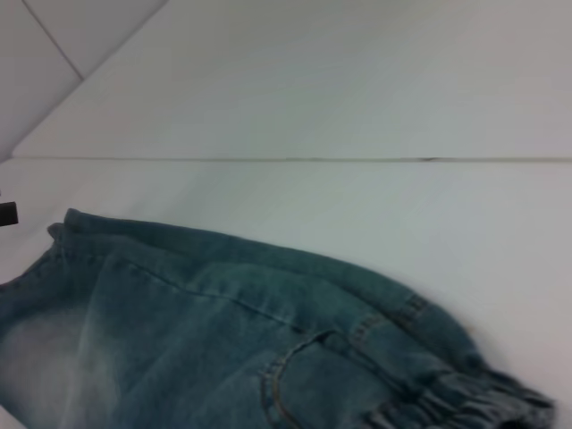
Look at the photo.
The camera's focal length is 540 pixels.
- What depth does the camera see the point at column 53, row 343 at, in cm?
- Roughly 44.3 cm.
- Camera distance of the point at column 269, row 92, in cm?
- Depth: 64.4 cm.
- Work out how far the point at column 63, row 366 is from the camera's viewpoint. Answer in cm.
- Roughly 41.5 cm from the viewpoint.
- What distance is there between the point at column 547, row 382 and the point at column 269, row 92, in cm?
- roughly 45.8 cm
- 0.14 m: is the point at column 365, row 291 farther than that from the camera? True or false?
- True
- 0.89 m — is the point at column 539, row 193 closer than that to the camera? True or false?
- True
